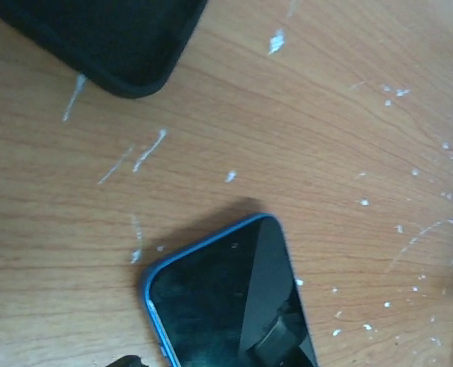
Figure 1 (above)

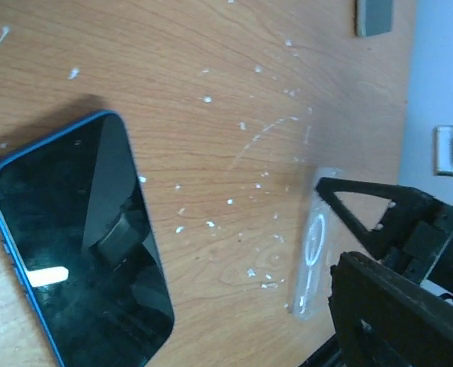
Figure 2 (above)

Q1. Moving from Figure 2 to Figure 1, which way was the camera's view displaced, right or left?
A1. left

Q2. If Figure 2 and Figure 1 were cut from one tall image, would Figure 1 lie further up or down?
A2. up

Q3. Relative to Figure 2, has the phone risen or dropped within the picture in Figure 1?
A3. dropped

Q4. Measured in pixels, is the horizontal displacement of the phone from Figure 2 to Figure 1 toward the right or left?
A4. right

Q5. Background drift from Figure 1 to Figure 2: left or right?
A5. left

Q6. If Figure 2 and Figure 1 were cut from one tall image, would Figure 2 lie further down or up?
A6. down

